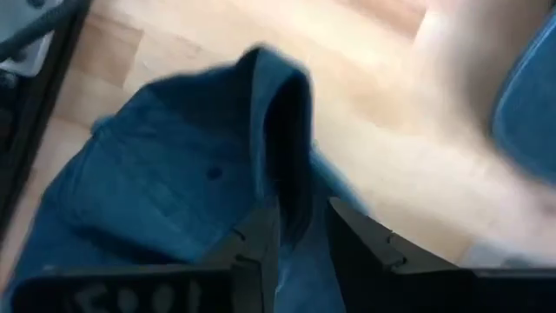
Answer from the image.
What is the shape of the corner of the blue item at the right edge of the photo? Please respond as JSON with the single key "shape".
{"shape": "rounded"}
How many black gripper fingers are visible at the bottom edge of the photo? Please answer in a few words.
Two gripper fingers.
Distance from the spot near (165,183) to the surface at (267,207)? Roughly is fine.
Looks like 114 mm.
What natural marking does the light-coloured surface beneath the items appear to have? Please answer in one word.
Woodgrain
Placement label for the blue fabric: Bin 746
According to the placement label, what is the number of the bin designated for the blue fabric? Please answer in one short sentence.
The designated bin number is 746.
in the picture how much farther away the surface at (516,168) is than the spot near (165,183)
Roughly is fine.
That's about 29 mm.
